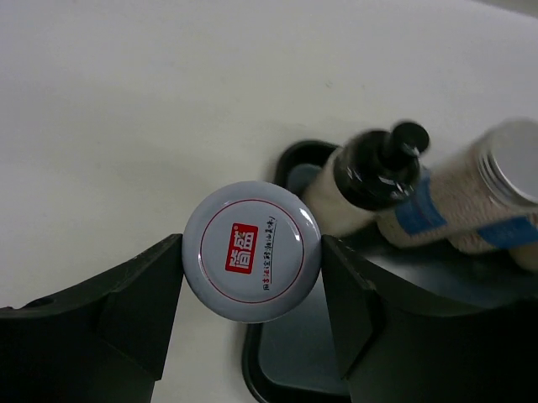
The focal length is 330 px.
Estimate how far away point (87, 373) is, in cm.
6.9
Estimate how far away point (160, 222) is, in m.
0.30
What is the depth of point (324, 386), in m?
0.28
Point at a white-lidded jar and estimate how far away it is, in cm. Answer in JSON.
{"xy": [250, 247], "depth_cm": 13.5}
